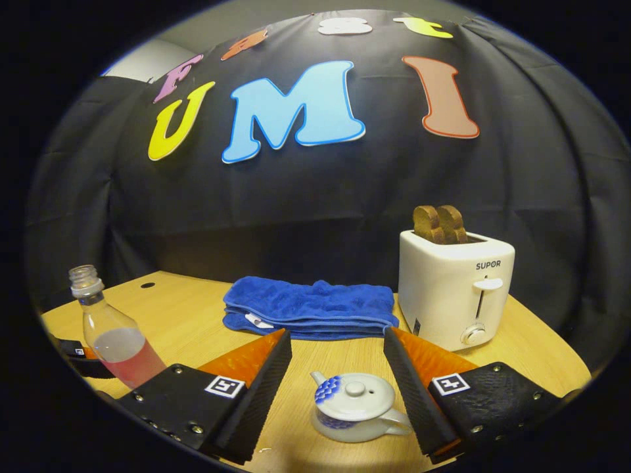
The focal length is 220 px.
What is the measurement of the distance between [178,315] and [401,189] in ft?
1.85

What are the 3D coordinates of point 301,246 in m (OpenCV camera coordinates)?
(-0.031, 0.024, 0.460)

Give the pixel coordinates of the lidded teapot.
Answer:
(354, 403)

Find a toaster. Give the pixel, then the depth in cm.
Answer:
(455, 292), 18.2 cm

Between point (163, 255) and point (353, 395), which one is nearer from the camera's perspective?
point (353, 395)

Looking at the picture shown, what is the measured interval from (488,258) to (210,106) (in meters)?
0.77

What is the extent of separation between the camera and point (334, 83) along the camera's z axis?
375mm

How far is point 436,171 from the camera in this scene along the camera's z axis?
371mm

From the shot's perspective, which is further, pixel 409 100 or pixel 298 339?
pixel 409 100

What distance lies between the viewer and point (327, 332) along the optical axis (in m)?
0.29

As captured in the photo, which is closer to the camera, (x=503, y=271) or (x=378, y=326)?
(x=503, y=271)

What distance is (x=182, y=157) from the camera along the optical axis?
0.50 m

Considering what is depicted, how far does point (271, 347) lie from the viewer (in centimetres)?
11.6

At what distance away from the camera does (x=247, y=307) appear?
342mm

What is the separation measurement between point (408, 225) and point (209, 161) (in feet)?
1.74

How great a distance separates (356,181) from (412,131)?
0.604ft

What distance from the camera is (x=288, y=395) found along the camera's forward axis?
0.17m

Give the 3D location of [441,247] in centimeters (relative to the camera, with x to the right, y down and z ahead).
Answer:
(14.7, 1.4, 21.4)

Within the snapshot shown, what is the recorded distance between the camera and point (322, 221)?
1.439ft
